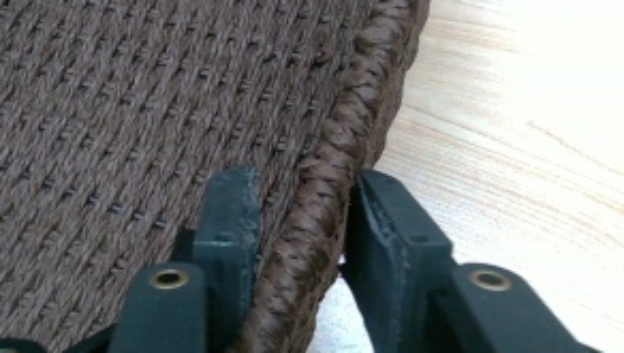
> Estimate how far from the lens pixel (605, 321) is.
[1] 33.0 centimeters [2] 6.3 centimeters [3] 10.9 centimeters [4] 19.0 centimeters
4
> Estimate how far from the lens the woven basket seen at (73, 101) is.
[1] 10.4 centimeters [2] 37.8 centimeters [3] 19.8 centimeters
3
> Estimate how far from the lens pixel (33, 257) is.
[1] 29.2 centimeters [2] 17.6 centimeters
2
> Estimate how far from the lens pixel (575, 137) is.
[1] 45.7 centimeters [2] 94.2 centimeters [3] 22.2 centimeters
3
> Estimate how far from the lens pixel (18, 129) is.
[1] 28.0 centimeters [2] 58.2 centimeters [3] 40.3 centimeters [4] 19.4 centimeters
4
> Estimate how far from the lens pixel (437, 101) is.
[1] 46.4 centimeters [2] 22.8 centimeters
2
